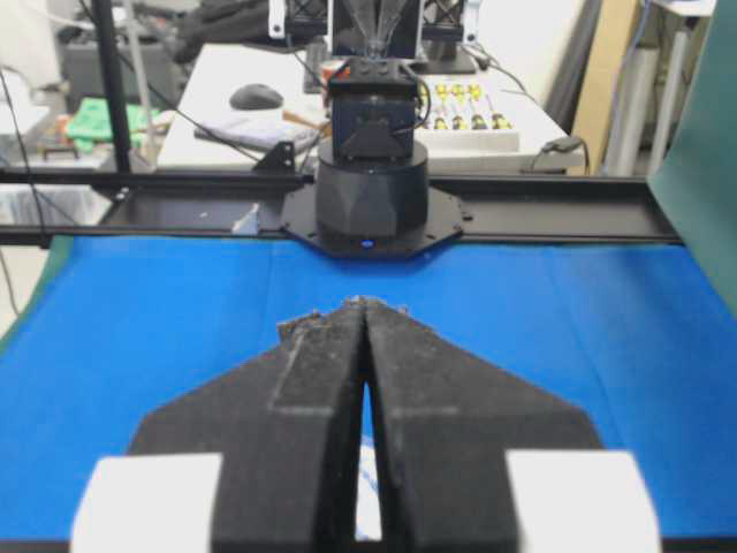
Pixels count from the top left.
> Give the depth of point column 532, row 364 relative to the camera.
approximately 62.5cm
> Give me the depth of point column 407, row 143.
approximately 73.6cm
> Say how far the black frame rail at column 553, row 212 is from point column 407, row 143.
approximately 24.8cm
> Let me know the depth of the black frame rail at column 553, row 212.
approximately 89.4cm
